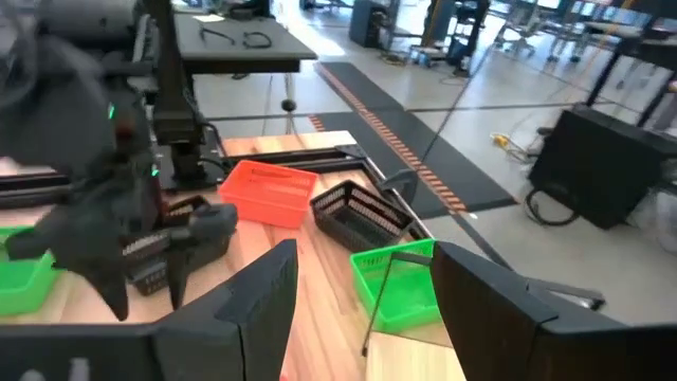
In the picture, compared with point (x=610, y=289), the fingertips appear higher.
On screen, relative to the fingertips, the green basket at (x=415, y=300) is lower.
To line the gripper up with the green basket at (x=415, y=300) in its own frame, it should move 106 millimetres right and 273 millimetres down.
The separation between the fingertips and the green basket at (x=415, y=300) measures 439 millimetres.
